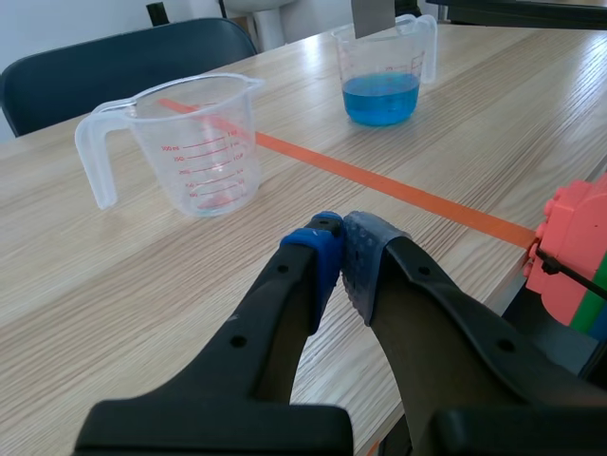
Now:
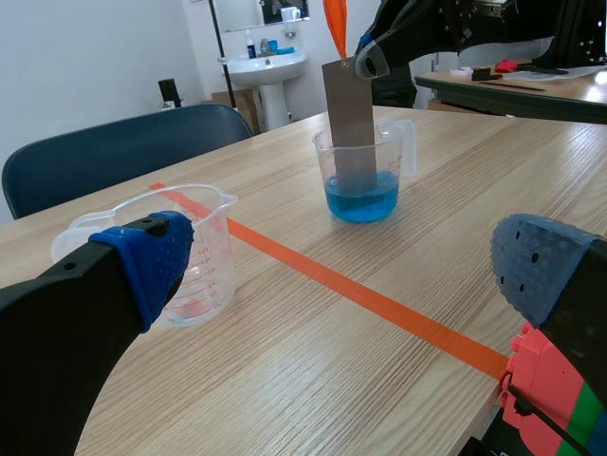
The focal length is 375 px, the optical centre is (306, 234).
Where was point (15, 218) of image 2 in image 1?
[16, 135]
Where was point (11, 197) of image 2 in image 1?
[10, 113]
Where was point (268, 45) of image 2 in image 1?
out of view
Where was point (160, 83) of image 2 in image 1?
[149, 6]
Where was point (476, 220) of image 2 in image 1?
[497, 121]
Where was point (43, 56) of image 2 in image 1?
out of view
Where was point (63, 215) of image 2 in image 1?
[69, 130]
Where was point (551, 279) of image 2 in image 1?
on the gripper
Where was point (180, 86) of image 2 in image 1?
[170, 11]
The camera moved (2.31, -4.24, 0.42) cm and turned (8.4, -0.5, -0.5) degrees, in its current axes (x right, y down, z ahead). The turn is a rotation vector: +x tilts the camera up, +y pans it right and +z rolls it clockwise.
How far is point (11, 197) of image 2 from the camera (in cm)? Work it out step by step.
In image 1: (10, 113)
Lens distortion: small
With the camera's turn undone = (10, 113) rotated by (-8.4, 0.5, 0.5) degrees = (26, 170)
Disparity in y = 170 - 197 = -27 px
Pixels from centre = 170 - 234 = -64 px
Depth = (focal length * move down - pixels from centre * move ahead) / disparity = (375 * (-4.24) - (-64) * 0.42) / (-27) = (-1590 - (-26.88)) / (-27) = -1563.12 / (-27) = 57.9 cm
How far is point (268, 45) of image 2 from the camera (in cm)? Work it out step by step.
In image 1: out of view, so can't triangulate
Depth by eye ~ 242.1 cm
